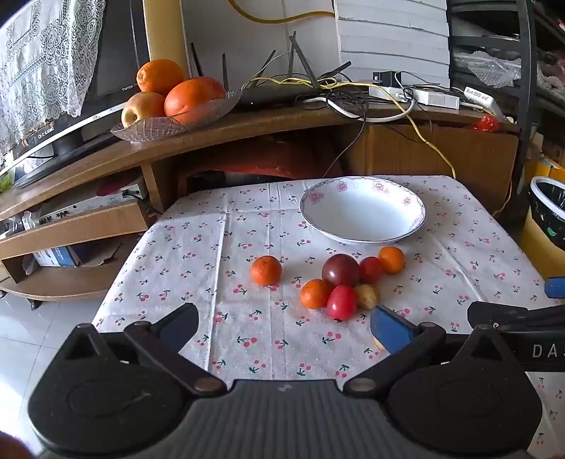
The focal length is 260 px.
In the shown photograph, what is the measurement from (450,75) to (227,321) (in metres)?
0.989

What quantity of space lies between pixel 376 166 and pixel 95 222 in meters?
0.546

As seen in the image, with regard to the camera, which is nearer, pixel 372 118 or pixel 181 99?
pixel 181 99

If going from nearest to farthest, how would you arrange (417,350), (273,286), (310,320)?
(417,350), (310,320), (273,286)

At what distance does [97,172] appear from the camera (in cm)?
35.0

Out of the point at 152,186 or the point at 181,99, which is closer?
the point at 181,99

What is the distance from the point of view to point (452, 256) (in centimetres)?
29.8

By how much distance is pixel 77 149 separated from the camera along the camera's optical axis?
1.804 ft

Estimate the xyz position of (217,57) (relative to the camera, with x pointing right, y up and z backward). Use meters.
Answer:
(-0.191, 0.547, -0.607)

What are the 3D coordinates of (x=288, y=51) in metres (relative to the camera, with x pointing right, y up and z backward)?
(0.016, 0.567, -0.619)

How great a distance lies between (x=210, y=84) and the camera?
0.400 meters

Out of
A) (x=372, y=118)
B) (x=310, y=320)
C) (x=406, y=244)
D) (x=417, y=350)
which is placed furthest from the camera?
(x=372, y=118)

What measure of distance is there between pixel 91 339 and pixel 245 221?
0.349m

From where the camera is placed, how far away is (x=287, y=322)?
0.255 meters

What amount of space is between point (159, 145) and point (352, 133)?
0.415 metres

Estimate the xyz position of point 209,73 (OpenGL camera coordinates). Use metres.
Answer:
(-0.215, 0.502, -0.632)

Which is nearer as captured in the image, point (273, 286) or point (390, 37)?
point (273, 286)

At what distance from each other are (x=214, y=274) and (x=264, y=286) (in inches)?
2.59

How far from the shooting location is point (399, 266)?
0.283 m

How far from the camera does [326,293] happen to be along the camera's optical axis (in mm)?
256

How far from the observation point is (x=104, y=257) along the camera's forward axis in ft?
1.956

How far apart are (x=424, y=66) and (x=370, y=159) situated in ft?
1.705

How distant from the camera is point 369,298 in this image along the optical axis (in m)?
0.246
